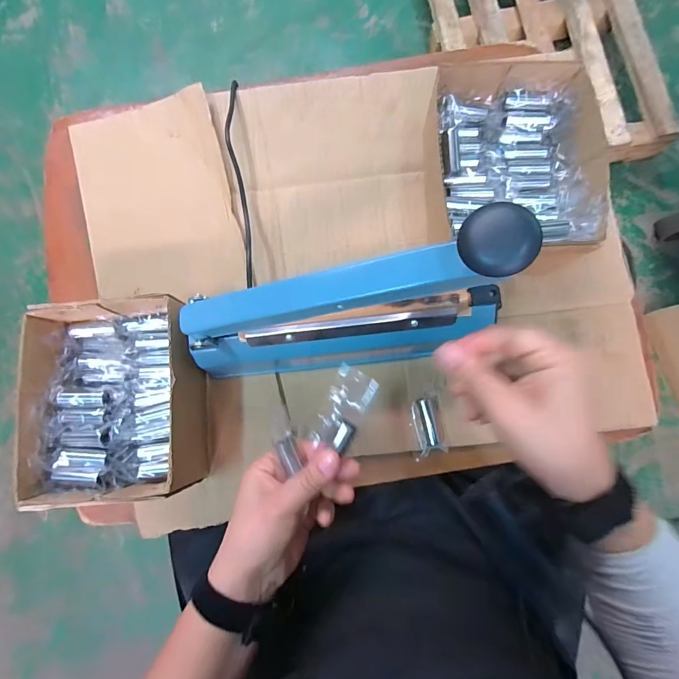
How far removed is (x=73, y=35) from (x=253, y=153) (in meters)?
1.199

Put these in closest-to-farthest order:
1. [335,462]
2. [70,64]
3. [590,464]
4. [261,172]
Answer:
[590,464] → [335,462] → [261,172] → [70,64]

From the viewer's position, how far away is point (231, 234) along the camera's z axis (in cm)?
46.0

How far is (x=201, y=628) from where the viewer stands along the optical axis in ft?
0.912

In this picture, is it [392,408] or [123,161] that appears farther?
[123,161]

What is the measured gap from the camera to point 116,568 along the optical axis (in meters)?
0.969

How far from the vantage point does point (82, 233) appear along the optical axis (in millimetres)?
471

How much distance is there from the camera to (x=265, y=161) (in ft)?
1.563

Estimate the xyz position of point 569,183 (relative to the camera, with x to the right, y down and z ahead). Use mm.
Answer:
(250, -170, 412)

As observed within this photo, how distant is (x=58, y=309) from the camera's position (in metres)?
0.370

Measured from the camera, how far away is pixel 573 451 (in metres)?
0.223

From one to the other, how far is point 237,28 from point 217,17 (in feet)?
0.233

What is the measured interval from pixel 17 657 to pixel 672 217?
1.941 m

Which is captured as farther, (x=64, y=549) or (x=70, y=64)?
(x=70, y=64)

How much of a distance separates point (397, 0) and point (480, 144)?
43.90 inches

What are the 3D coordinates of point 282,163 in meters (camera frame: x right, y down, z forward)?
(-0.072, -0.222, 0.478)

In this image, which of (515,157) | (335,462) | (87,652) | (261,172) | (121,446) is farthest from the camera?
(87,652)

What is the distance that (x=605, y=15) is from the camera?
104.4cm

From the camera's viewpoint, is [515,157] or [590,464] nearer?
[590,464]

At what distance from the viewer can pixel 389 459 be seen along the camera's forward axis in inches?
16.25

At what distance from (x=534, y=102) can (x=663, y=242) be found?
2.925 ft

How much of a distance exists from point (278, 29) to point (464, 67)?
1097 millimetres

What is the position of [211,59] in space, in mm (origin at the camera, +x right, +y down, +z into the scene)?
(-399, -871, 1181)
